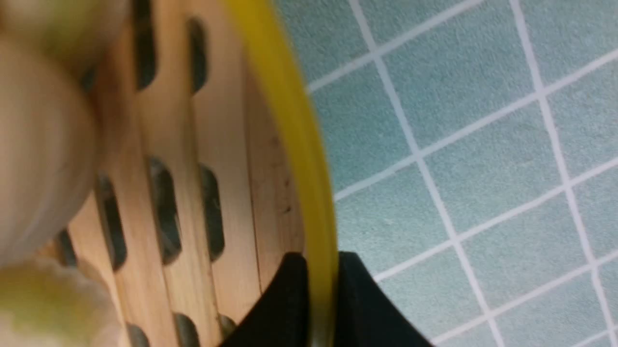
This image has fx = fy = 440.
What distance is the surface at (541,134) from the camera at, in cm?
Around 15.4 centimetres.
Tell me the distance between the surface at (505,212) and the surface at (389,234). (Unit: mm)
Somewhere around 44 millimetres.
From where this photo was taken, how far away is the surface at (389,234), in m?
Approximately 0.161 metres.
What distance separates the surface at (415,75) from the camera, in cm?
About 14.3 centimetres from the camera.
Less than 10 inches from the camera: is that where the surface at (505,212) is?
Yes
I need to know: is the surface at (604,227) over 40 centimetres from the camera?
No
